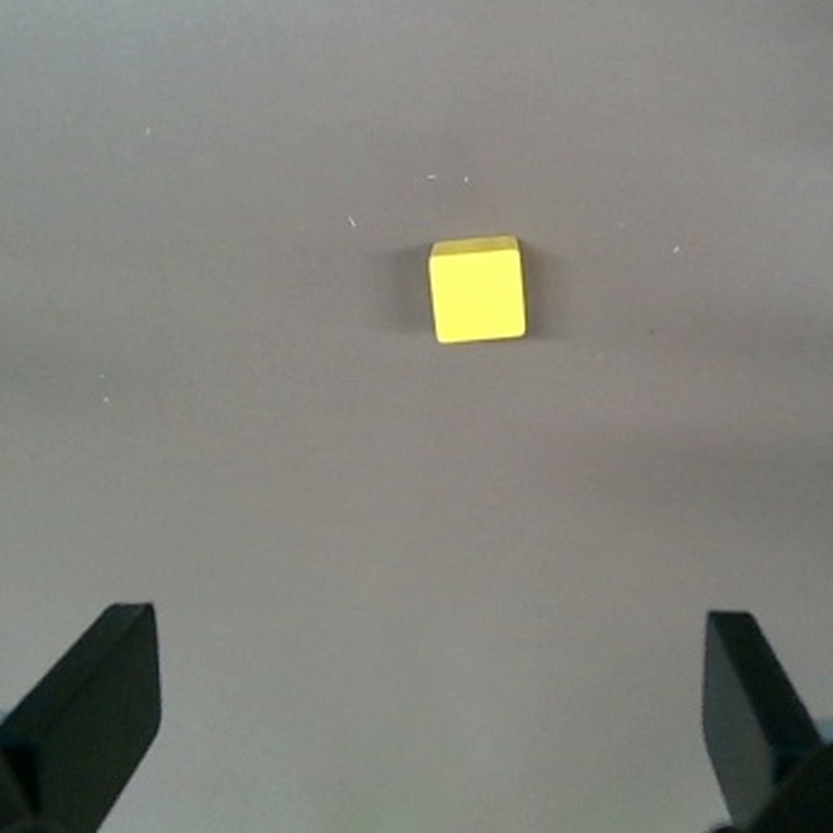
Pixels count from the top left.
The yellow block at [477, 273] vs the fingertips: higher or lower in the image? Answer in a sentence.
In the image, the yellow block at [477, 273] appears higher than the fingertips.

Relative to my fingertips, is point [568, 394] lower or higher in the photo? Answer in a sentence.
In the photo, point [568, 394] appears higher than the fingertips.

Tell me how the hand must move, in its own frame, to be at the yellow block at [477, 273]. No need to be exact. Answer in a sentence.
I can touch the yellow block at [477, 273] with my fingertips by moving 1 mm right, 31 mm up and 348 mm forward.

